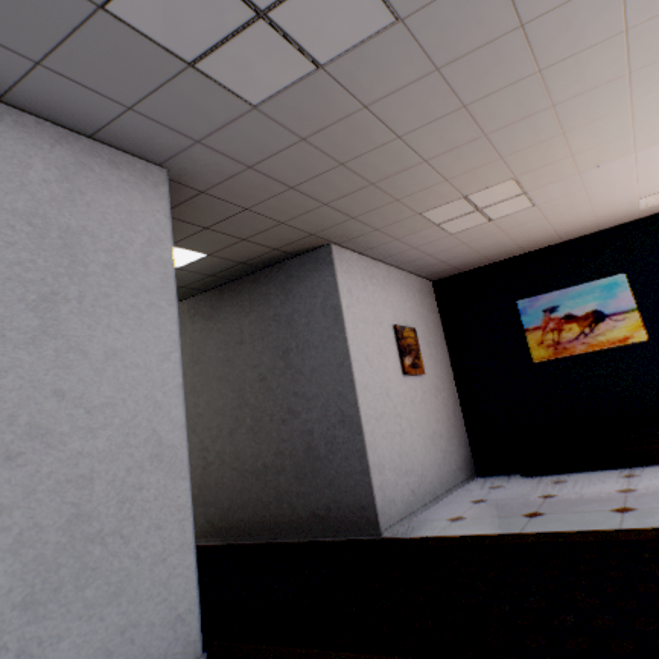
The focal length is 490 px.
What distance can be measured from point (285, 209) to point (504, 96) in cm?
205

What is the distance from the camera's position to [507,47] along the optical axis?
2624 mm

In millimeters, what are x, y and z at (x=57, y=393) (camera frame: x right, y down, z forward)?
(-1327, 294, 2472)

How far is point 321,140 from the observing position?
10.8 feet

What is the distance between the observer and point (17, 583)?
2.21 m

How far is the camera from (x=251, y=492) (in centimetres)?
577

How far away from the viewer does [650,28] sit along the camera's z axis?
104 inches

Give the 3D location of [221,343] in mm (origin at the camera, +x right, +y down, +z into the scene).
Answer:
(-1344, 134, 6198)

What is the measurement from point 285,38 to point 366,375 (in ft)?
11.9

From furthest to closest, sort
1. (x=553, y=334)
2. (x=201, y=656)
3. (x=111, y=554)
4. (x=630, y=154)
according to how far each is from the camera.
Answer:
(x=553, y=334)
(x=630, y=154)
(x=201, y=656)
(x=111, y=554)

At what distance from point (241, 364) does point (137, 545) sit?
11.1ft

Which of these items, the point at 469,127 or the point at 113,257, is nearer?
the point at 113,257

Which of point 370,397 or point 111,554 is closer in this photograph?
point 111,554

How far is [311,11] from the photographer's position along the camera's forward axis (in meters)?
2.17

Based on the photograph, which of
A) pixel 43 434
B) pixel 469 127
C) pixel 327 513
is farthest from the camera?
pixel 327 513

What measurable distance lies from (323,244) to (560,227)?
3199 millimetres

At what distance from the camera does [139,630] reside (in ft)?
8.54

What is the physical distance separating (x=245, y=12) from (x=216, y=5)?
14 centimetres

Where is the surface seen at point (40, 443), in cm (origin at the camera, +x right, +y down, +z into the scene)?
(-133, 51, 237)

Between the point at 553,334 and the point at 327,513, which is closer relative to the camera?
the point at 327,513

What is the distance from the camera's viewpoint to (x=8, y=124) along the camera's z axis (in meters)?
2.50

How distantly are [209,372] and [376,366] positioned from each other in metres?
2.16

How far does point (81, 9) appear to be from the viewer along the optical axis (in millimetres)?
1999
